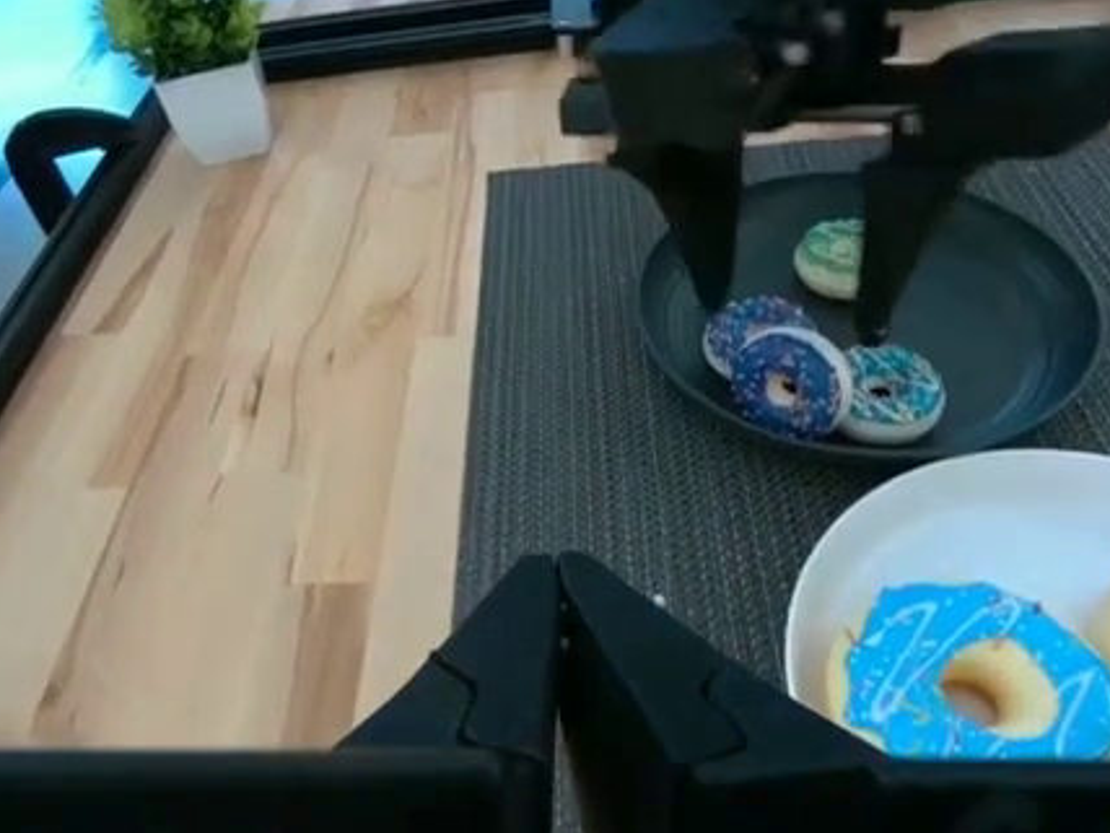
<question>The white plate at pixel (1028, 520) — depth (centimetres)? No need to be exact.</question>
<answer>31 centimetres</answer>
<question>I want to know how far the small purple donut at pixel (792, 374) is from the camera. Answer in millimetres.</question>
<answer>334 millimetres</answer>
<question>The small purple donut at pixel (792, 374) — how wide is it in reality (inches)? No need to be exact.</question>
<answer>2 inches</answer>
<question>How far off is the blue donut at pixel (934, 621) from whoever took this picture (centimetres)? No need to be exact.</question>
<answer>26 centimetres</answer>
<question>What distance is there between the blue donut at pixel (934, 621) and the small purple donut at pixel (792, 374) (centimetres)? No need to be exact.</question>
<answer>11 centimetres</answer>
